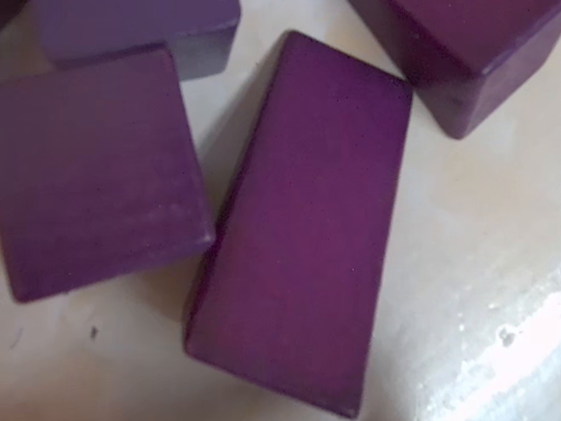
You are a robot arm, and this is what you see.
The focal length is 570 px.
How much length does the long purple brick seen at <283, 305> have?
Approx. 0.059m.
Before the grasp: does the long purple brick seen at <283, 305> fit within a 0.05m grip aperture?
Yes.
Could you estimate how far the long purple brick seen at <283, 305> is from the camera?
Approx. 0.092m.
